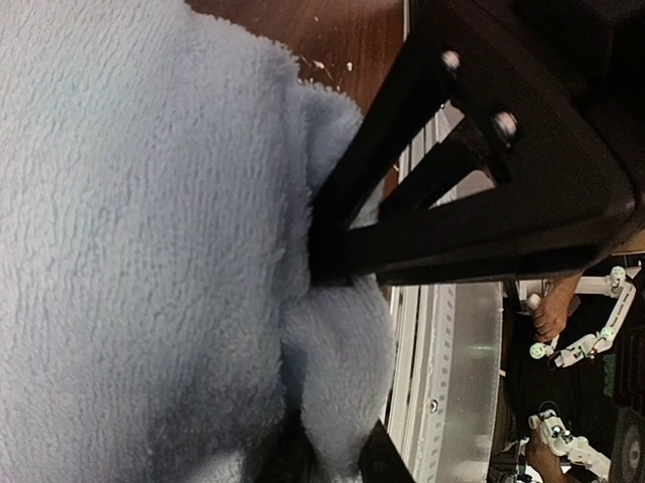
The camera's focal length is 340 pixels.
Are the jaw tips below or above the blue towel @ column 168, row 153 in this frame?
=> Below.
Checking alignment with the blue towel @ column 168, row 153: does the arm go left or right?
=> Left.
